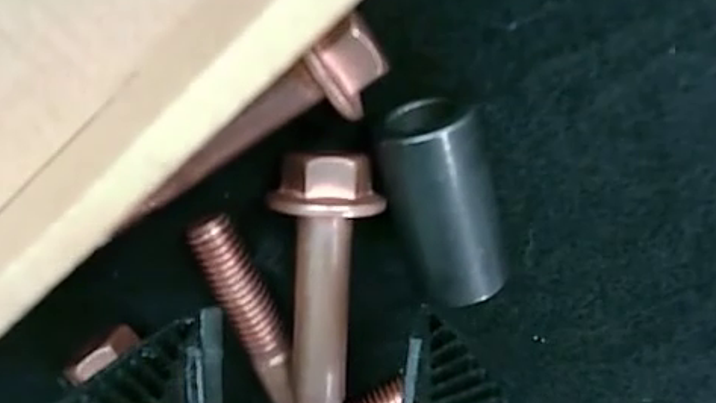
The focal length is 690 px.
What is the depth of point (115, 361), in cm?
10.8
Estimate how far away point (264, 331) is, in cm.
13.4
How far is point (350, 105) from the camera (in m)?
0.109
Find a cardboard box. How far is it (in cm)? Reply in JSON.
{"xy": [32, 82], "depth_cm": 11.6}
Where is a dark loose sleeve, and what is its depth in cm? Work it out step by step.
Pixel: (447, 202)
Endpoints: (419, 100), (465, 304)
Span in pixels = sqrt((465 - 419)**2 + (304 - 100)**2) = 209 px
Real span ~ 3.9 cm
Depth = focal length * real span / span in pixels = 690 * 3.9 / 209 = 12.9 cm
